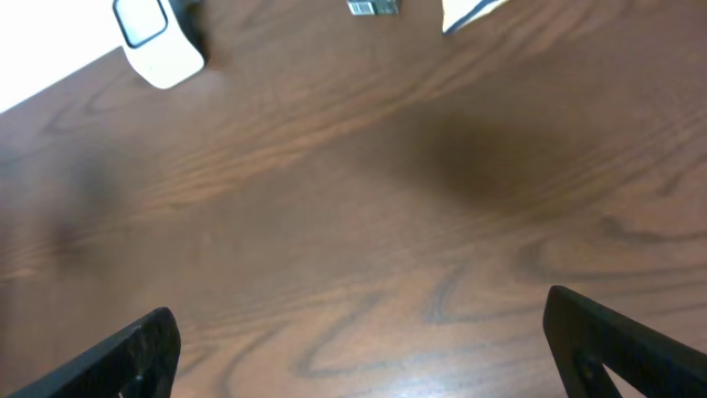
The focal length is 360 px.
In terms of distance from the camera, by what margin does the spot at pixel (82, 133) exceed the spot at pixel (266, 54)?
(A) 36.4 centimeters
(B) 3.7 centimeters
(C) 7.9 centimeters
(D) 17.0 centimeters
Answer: C
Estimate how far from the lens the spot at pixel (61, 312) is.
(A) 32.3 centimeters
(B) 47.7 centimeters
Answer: B
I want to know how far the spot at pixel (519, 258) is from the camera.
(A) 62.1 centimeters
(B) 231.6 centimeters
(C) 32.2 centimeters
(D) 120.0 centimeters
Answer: C
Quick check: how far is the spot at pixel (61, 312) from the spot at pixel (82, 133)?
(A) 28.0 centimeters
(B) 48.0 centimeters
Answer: A
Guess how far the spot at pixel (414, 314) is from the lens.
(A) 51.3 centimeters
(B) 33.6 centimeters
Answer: B
